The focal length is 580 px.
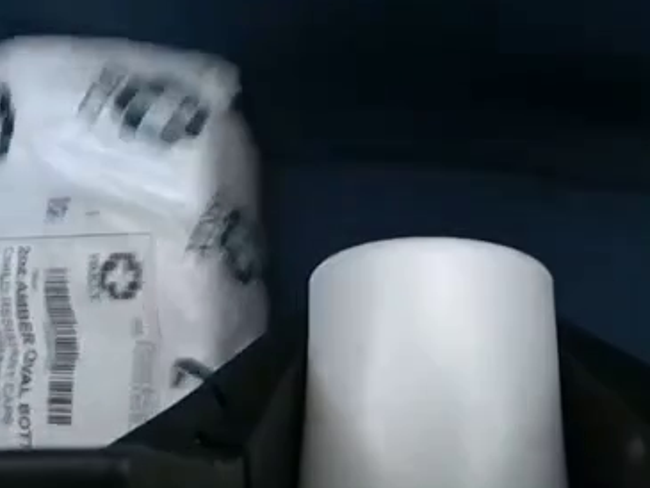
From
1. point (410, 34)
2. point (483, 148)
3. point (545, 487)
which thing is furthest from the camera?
point (483, 148)

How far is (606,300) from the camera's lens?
19.6 centimetres

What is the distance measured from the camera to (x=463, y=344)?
76 mm

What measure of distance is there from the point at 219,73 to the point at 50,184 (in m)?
0.058

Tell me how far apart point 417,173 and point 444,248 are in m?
0.129

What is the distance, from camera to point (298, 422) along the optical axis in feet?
0.282

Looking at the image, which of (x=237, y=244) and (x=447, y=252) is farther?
(x=237, y=244)

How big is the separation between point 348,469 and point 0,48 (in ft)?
0.522

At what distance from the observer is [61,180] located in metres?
0.165

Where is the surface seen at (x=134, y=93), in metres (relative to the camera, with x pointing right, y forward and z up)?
(-0.054, 0.167, 0.043)

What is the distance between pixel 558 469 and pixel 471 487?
0.050ft

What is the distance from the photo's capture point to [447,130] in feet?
0.637

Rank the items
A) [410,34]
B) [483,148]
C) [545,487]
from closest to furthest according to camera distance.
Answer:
[545,487]
[410,34]
[483,148]

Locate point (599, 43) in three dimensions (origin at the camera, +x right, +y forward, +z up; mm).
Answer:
(73, 147, 53)

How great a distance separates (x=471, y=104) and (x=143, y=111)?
0.099 metres

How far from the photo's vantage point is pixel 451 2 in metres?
0.141

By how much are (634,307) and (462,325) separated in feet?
0.487

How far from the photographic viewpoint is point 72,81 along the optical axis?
16.7 centimetres

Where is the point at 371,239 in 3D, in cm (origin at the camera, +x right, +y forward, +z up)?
(1.7, 20.7, 0.2)

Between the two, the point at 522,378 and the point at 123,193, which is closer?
the point at 522,378

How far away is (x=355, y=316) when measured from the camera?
82 millimetres

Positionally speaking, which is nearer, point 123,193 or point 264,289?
point 123,193

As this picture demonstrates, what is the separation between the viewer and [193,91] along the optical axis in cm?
17.0
